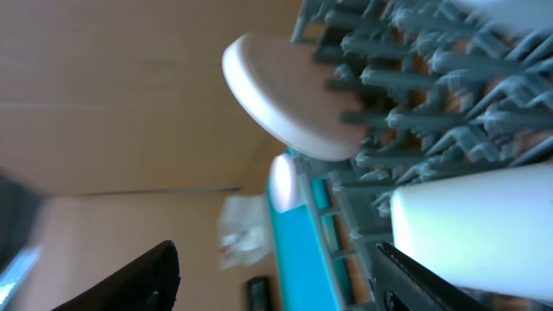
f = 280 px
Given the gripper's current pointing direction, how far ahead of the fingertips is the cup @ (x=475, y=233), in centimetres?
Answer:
About 4.7 centimetres
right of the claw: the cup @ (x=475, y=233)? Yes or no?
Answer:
Yes
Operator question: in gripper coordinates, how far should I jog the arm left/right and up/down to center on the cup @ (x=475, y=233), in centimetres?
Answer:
10.8 centimetres to the right, 3.0 centimetres down
